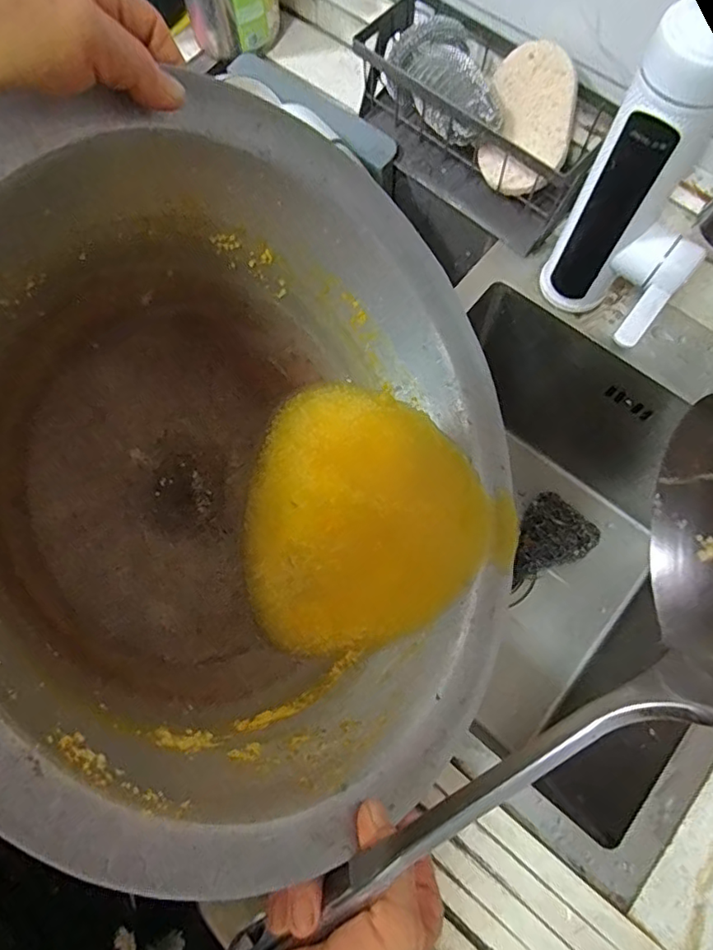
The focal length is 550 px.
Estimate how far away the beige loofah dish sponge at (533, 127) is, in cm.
47.4
